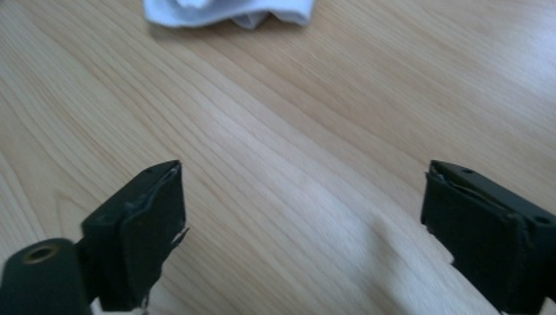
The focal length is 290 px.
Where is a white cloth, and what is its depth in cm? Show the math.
Location: (172, 13)
Endpoints: (144, 14), (311, 14)
Size in pixels = 311 - 144 = 167 px
Actual size ≈ 10.9 cm
Distance from the camera = focal length * actual size / size in pixels = 290 * 10.9 / 167 = 18.9 cm
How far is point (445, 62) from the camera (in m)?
0.166
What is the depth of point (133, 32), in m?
0.198
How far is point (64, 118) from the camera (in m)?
0.170
